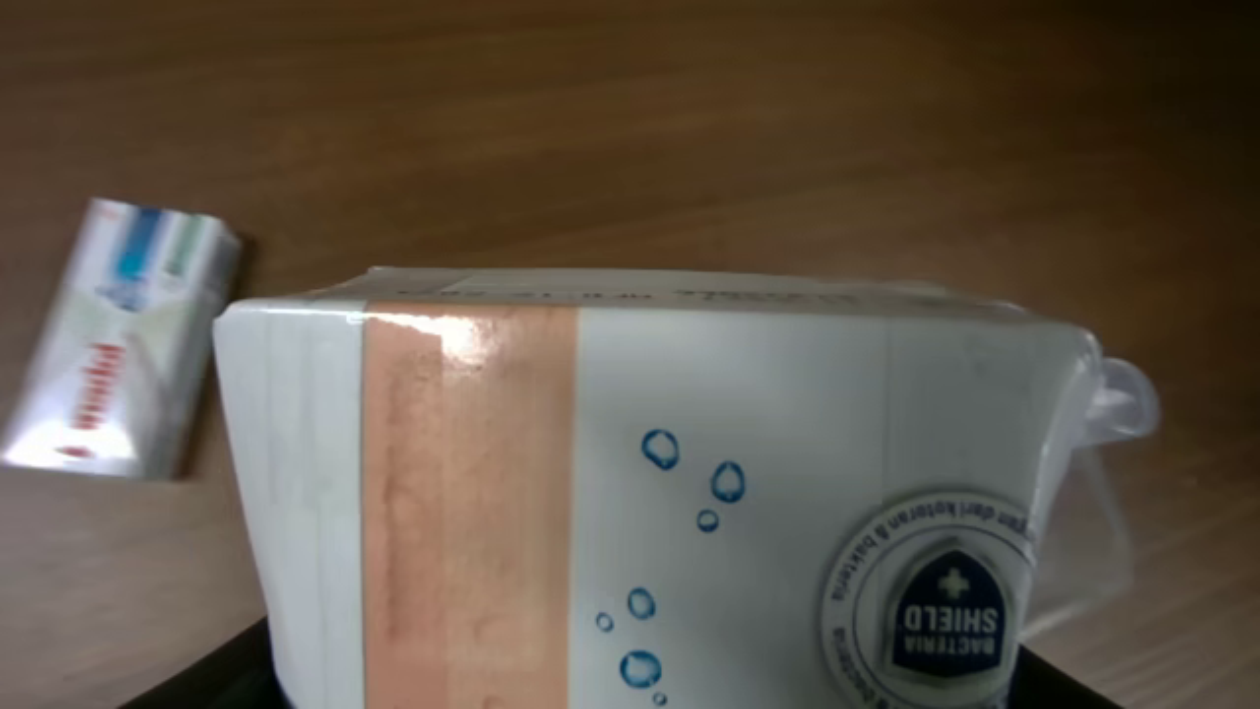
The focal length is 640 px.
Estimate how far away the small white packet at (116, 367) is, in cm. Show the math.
Actual size ≈ 11.7 cm
Edge pixels: (87, 473), (161, 210)
Size in pixels = √((161 − 87)² + (473 − 210)²) = 273 px
Distance from the camera = focal length × actual size / size in pixels = 640 × 11.7 / 273 = 27.4 cm
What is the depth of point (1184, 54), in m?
0.53
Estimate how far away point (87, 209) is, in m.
0.30
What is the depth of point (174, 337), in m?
0.28
